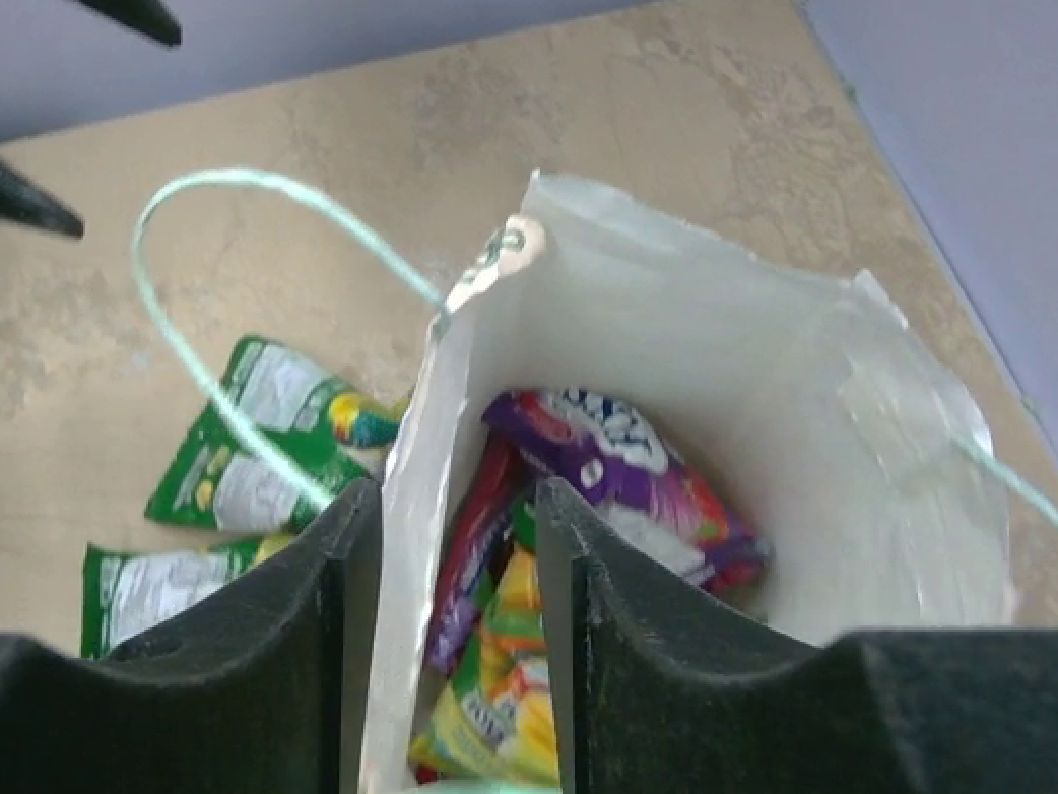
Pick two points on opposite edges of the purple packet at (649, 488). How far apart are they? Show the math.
True size ~ 14.2 cm
Edges: (518, 390), (759, 570)
Size in pixels = sqrt((759 - 518)**2 + (570 - 390)**2) = 301 px
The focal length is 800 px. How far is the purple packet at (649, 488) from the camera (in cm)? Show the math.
Distance from the camera = focal length * true size / size in pixels = 800 * 14.2 / 301 = 37.7 cm
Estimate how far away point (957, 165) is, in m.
0.535
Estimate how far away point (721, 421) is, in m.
0.353
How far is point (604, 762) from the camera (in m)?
0.084
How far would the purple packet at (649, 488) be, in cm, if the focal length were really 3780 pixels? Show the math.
Distance from the camera = focal length * true size / size in pixels = 3780 * 14.2 / 301 = 178.3 cm
